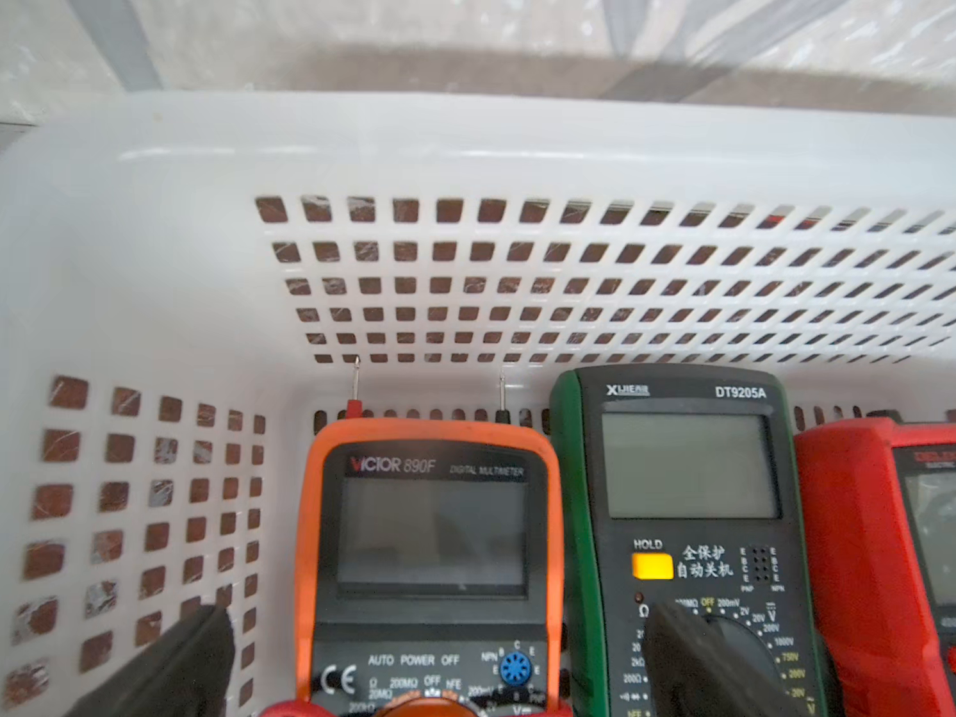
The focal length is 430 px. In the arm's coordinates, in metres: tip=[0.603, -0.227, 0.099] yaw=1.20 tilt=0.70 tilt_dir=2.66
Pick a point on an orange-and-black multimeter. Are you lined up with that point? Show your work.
Orange-and-black multimeter: at (428, 556)
Spot straight below the gripper: (428, 595)
Offset right in the picture ≈ 0.000 m
Offset up in the picture ≈ 0.010 m
Picture right, in the arm's axes = (cos(yaw), sin(yaw)) = (cos(1.20), sin(1.20)) = (0.362, 0.932)
Picture up, in the arm's axes = (-sin(yaw), cos(yaw)) = (-0.932, 0.362)
Move = offset right × picture right + offset up × picture up = 0.000 × (0.362, 0.932) + 0.010 × (-0.932, 0.362) = (-0.009, 0.004) m
Goal = tip + move = (0.603, -0.227) + (-0.009, 0.004) = (0.594, -0.223) m
Distance to move = √((-0.009)² + 0.004²) = 0.010 m
Lined up (within 0.02 m)? 0.010 < 0.02, so yes
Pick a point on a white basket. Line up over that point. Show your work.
White basket: at (116, 273)
Spot straight below the gripper: (428, 595)
Offset right in the picture ≈ -0.069 m
Offset up in the picture ≈ 0.071 m
Picture right, in the arm's axes = (cos(yaw), sin(yaw)) = (cos(1.20), sin(1.20)) = (0.362, 0.932)
Picture up, in the arm's axes = (-sin(yaw), cos(yaw)) = (-0.932, 0.362)
Move = offset right × picture right + offset up × picture up = -0.069 × (0.362, 0.932) + 0.071 × (-0.932, 0.362) = (-0.091, -0.039) m
Goal = tip + move = (0.603, -0.227) + (-0.091, -0.039) = (0.512, -0.266) m
Distance to move = √((-0.091)² + (-0.039)²) = 0.099 m
Already lined up (within 0.02 m)? 0.099 ≥ 0.02, so no
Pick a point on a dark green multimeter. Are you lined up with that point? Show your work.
Dark green multimeter: at (672, 439)
Spot straight below the gripper: (428, 595)
Offset right in the picture ≈ 0.090 m
Offset up in the picture ≈ 0.044 m
Picture right, in the arm's axes = (cos(yaw), sin(yaw)) = (cos(1.20), sin(1.20)) = (0.362, 0.932)
Picture up, in the arm's axes = (-sin(yaw), cos(yaw)) = (-0.932, 0.362)
Move = offset right × picture right + offset up × picture up = 0.090 × (0.362, 0.932) + 0.044 × (-0.932, 0.362) = (-0.008, 0.100) m
Goal = tip + move = (0.603, -0.227) + (-0.008, 0.100) = (0.595, -0.127) m
Distance to move = √((-0.008)² + 0.100²) = 0.100 m
Lined up (within 0.02 m)? 0.100 ≥ 0.02, so no
